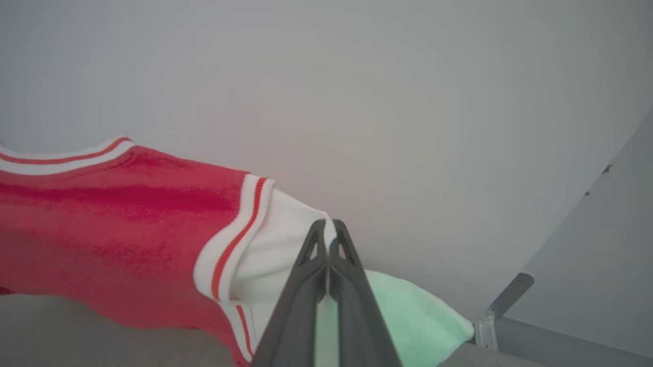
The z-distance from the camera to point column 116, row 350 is 249 millimeters.
